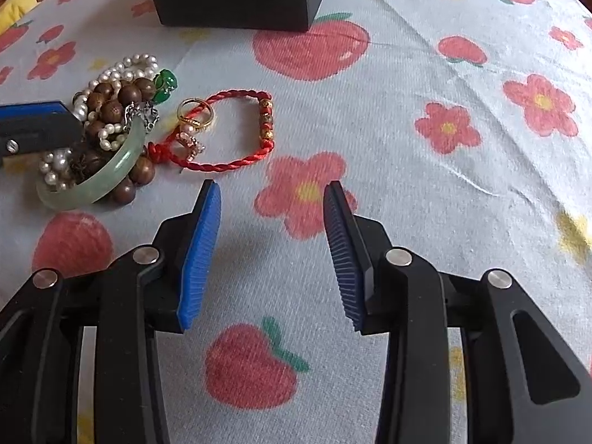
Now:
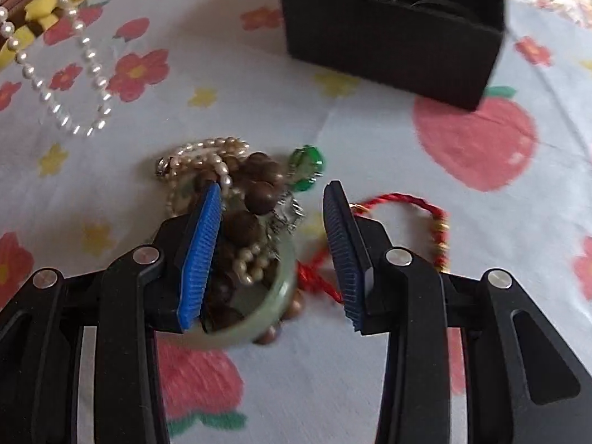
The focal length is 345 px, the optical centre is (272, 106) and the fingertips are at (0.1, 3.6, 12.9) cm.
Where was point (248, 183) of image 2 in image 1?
[120, 86]
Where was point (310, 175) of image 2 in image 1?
[165, 89]
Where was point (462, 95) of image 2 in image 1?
[292, 21]
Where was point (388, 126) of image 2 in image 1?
[231, 53]
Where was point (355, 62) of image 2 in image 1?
[206, 15]
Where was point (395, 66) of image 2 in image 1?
[234, 9]
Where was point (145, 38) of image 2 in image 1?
[60, 38]
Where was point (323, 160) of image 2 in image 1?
[175, 79]
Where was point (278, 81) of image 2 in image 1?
[153, 43]
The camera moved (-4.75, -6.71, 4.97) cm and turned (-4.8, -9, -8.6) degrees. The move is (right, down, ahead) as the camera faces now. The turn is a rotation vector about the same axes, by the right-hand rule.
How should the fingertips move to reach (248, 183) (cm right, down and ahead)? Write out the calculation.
Same point in image 1: (120, 86)
Lens distortion: small
With the camera's turn undone = (120, 86) rotated by (4.8, 9, 8.6) degrees = (186, 41)
Parallax in y = 41 - 183 = -142 px
Pixels from centre = 41 - 106 = -65 px
Depth = (focal length * move down - pixels from centre * move ahead) / parallax = (345 * (-6.71) - (-65) * 4.97) / (-142) = (-2314.95 - (-323.05)) / (-142) = -1991.9 / (-142) = 14.0 cm
Right of the camera = (x - centre x) * depth / focal length = (248 - 272) * 14.0 / 345 = -1.0 cm
Down from the camera = (y - centre y) * depth / focal length = (183 - 106) * 14.0 / 345 = 3.1 cm
Offset = (right, down, depth) - fingertips = (-1.0, 3.1, 14.0) - (0.1, 3.6, 12.9) = (-1.1, -0.5, 1.1) cm
Between the fingers? maybe
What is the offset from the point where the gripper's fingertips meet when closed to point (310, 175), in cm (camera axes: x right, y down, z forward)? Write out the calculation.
Same point in image 1: (165, 89)
Lens distortion: small
With the camera's turn undone = (165, 89) rotated by (4.8, 9, 8.6) degrees = (227, 50)
Parallax in y = 50 - 175 = -125 px
Pixels from centre = 50 - 106 = -56 px
Depth = (focal length * move down - pixels from centre * move ahead) / parallax = (345 * (-6.71) - (-56) * 4.97) / (-125) = (-2314.95 - (-278.32)) / (-125) = -2036.63 / (-125) = 16.3 cm
Right of the camera = (x - centre x) * depth / focal length = (310 - 272) * 16.3 / 345 = 1.8 cm
Down from the camera = (y - centre y) * depth / focal length = (175 - 106) * 16.3 / 345 = 3.3 cm
Offset = (right, down, depth) - fingertips = (1.8, 3.3, 16.3) - (0.1, 3.6, 12.9) = (1.7, -0.3, 3.4) cm
Between the fingers? no
